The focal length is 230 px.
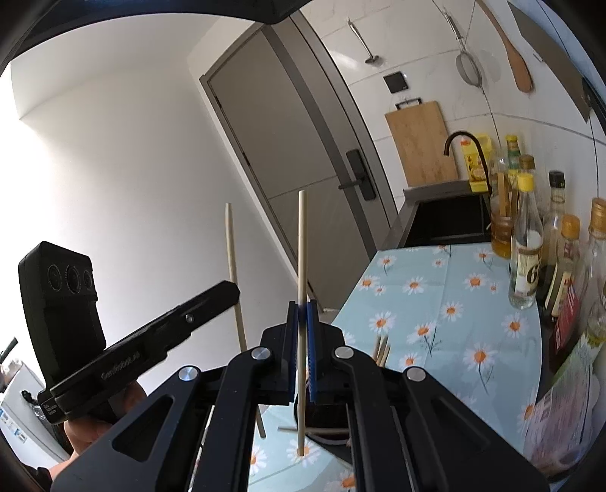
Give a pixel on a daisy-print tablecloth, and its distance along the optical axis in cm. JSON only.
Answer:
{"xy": [447, 288], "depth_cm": 44.4}

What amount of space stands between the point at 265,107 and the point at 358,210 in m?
0.833

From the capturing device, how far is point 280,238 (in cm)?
173.9

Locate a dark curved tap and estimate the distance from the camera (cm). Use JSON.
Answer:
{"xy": [483, 158], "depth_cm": 60.7}

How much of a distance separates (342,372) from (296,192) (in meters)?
1.430

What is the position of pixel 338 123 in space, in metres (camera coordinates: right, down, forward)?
(0.193, -0.640, 1.036)

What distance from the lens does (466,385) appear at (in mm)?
242

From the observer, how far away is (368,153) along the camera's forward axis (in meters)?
1.041

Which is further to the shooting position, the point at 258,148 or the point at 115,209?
the point at 258,148

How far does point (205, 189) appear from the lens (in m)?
1.389

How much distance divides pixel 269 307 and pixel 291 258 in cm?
41.1

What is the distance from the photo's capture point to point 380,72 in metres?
0.750

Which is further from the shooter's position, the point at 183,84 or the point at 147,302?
the point at 183,84

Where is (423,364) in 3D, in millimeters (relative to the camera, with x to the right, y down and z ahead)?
(210, 194, 324)

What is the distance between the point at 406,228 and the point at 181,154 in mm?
1345

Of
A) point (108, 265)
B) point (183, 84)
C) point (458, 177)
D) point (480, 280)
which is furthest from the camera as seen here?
point (183, 84)

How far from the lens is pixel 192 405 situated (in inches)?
2.16

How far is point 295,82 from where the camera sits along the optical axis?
1004mm

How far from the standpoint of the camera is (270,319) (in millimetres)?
1704
